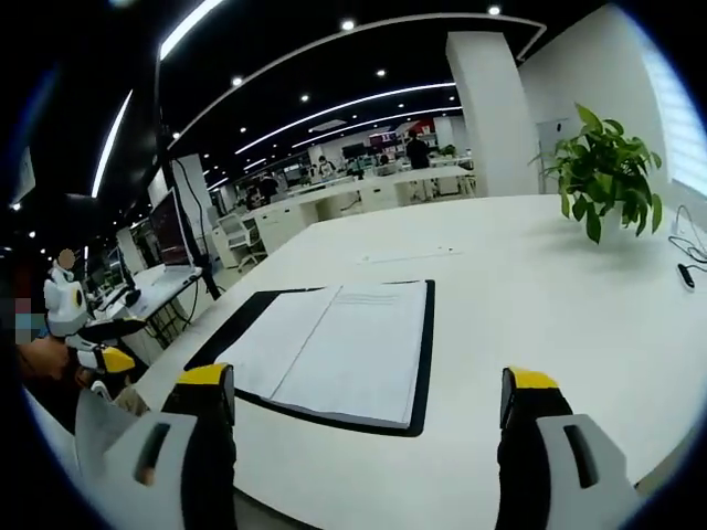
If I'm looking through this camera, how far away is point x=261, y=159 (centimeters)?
Roughly 537.6 centimeters.
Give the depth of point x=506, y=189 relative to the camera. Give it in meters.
Roughly 2.254 meters.
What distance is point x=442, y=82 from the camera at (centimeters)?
Roughly 360.2 centimeters.
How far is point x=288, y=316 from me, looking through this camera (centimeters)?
Roughly 46.2 centimeters.
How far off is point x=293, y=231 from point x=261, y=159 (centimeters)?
Roughly 411.9 centimeters.
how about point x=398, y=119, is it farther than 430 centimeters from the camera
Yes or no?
Yes.
